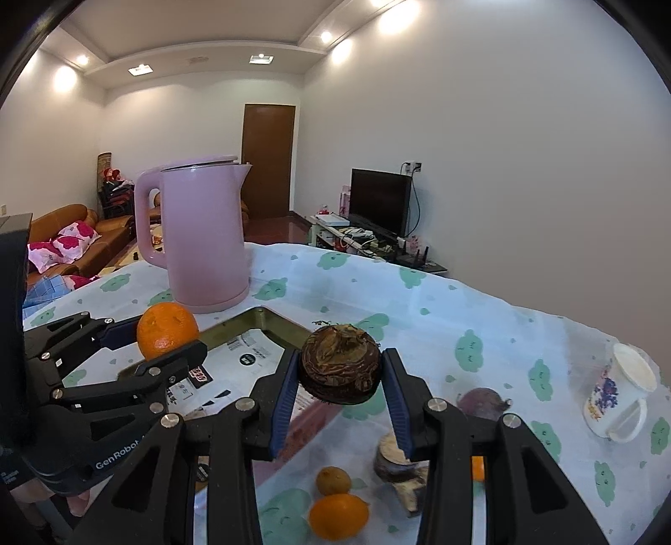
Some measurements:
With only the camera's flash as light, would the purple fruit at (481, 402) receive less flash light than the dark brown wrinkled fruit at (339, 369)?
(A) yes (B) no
A
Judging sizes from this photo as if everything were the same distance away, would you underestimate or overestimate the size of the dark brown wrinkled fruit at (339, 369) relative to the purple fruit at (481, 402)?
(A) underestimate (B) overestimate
B
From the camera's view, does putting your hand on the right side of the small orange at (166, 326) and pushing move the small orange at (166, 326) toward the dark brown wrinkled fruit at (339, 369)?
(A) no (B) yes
A
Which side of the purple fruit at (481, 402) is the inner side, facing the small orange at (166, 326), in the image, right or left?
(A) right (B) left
B
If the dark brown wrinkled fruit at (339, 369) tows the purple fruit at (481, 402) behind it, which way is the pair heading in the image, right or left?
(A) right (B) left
B
